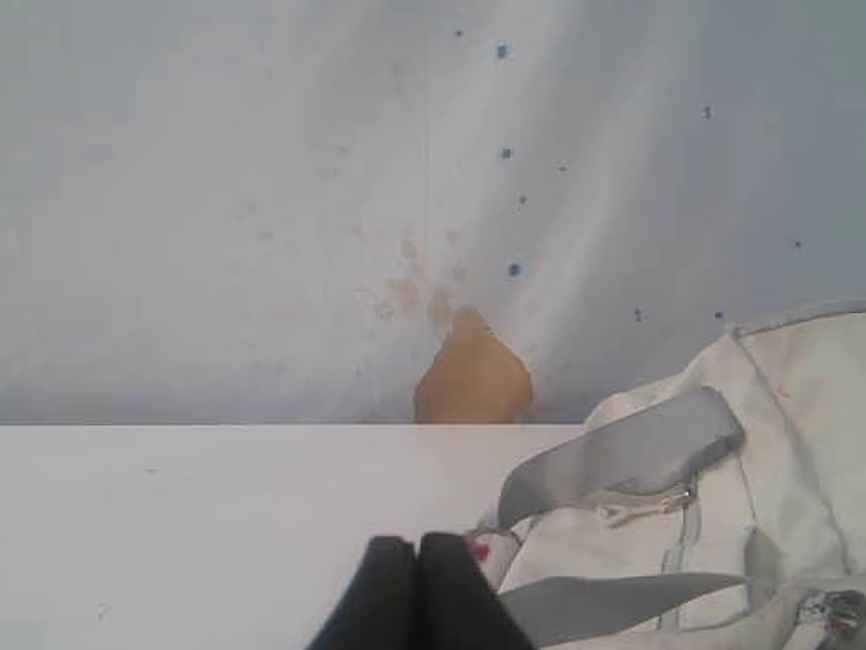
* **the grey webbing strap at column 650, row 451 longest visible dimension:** 17 cm
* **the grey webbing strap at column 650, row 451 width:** 5 cm
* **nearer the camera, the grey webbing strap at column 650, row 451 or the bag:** the bag
